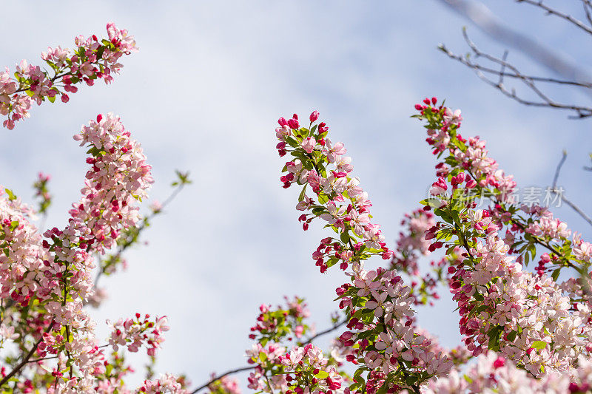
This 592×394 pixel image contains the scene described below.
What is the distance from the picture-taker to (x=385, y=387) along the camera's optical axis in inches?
107

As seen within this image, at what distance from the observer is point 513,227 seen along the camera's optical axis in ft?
13.7

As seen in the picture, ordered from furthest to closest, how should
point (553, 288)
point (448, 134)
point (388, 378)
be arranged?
point (448, 134)
point (553, 288)
point (388, 378)

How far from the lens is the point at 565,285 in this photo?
3.94 metres

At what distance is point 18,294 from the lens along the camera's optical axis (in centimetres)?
379

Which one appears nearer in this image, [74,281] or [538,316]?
[538,316]

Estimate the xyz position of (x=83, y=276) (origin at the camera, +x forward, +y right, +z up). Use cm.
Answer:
(381, -180, -67)

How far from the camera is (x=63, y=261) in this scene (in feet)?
12.2

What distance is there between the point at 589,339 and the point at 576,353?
0.44ft

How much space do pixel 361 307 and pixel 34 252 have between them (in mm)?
2763

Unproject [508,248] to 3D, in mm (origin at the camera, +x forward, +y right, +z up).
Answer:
(2949, 1391, -335)

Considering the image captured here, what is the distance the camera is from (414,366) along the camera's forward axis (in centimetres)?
278

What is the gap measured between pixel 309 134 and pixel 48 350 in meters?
2.81

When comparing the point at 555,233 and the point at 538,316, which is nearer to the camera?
the point at 538,316

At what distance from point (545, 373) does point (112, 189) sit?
3.55 metres

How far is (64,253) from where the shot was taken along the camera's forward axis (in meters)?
3.70

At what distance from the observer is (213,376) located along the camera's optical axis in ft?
21.5

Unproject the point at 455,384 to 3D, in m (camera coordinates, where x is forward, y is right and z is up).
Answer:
(1.63, 0.58, -0.68)

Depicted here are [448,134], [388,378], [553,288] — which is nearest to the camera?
[388,378]

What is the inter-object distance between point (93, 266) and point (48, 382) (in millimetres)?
3307

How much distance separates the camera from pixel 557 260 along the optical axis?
3.91 meters

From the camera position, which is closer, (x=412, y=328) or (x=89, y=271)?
(x=412, y=328)

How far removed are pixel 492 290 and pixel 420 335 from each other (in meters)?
0.58
